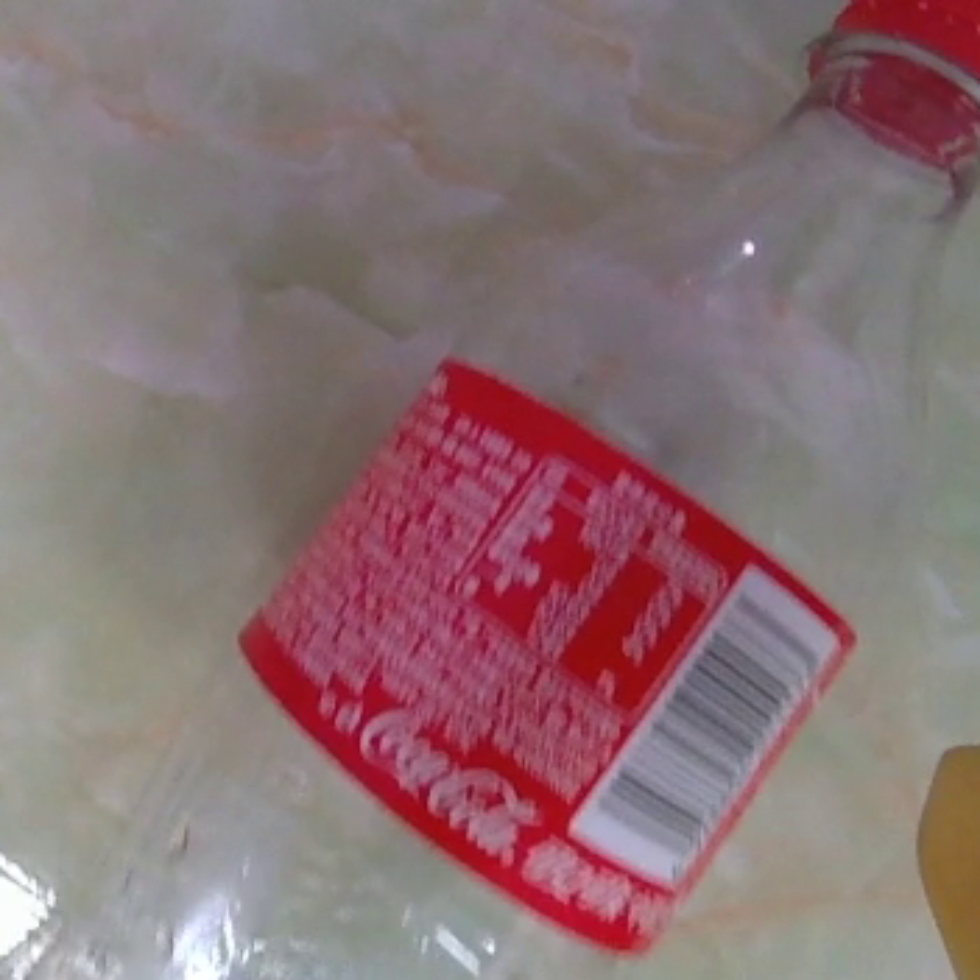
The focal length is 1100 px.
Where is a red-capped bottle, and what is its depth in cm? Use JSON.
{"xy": [509, 699], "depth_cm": 11.4}
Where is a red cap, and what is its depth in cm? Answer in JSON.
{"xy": [961, 1], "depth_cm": 13.7}
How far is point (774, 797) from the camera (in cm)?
17.3
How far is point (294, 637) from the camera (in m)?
0.128
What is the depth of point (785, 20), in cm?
18.2
